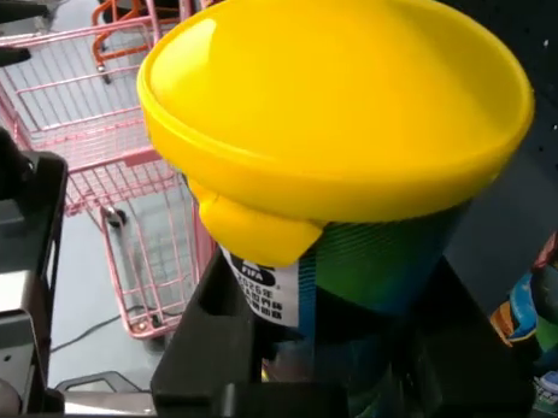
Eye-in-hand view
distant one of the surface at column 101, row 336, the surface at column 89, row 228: surface at column 89, row 228
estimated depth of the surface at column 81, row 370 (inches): 46.9
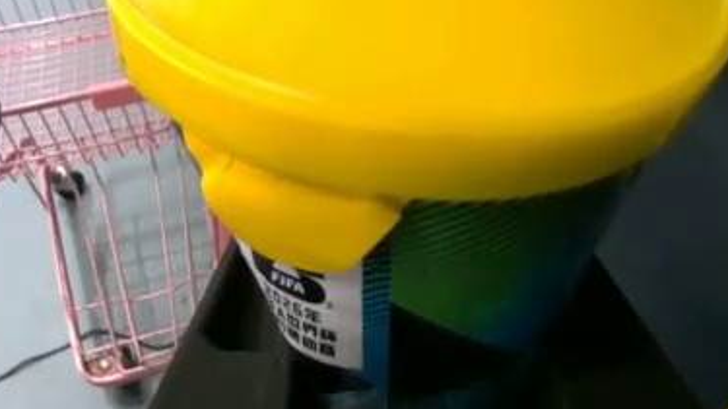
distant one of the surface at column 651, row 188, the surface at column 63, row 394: surface at column 63, row 394
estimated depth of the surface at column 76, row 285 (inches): 50.9
